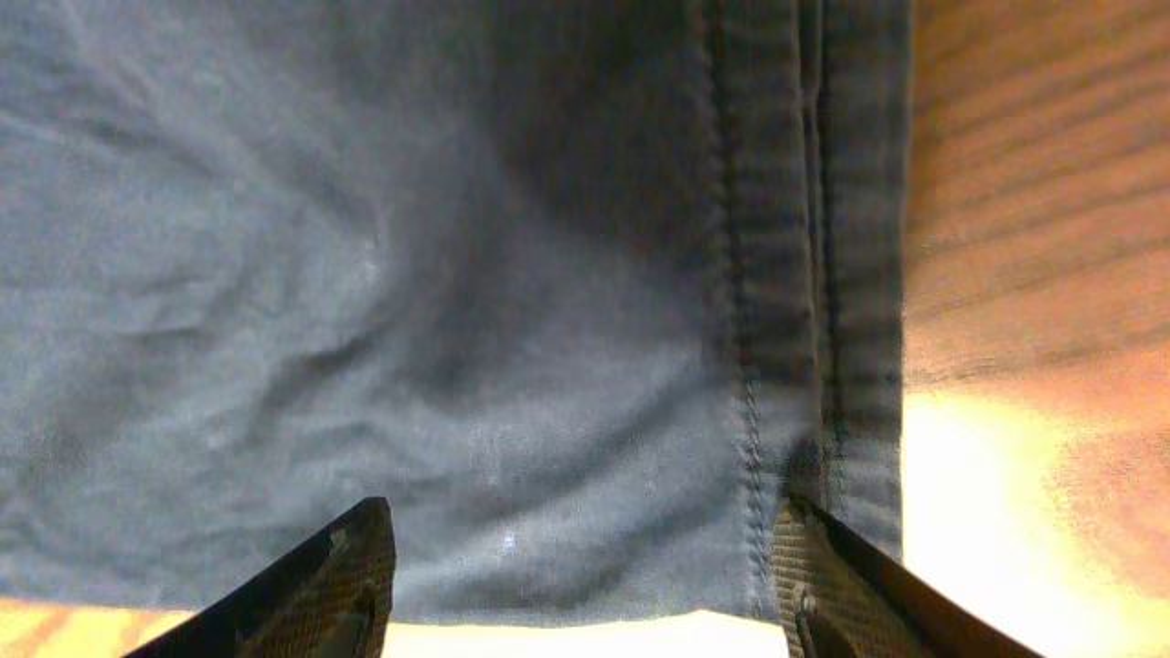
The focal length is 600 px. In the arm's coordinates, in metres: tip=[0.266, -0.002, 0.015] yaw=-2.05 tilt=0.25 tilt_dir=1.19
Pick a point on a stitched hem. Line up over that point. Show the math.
Stitched hem: pixel (805, 275)
Spot straight below the gripper: (612, 444)
Offset right in the picture: about 0.030 m
Offset up in the picture: about 0.039 m
Picture right, in the arm's axes = (cos(yaw), sin(yaw)) = (cos(-2.05), sin(-2.05)) = (-0.461, -0.887)
Picture up, in the arm's axes = (-sin(yaw), cos(yaw)) = (0.887, -0.461)
Move = offset right * picture right + offset up * picture up = 0.030 * (-0.461, -0.887) + 0.039 * (0.887, -0.461) = (0.021, -0.045) m
Goal = tip + move = (0.266, -0.002) + (0.021, -0.045) = (0.287, -0.047) m
Length of the move = sqrt(0.021^2 + (-0.045)^2) = 0.050 m
Lined up already (within 0.02 m)? 0.050 >= 0.02, so no
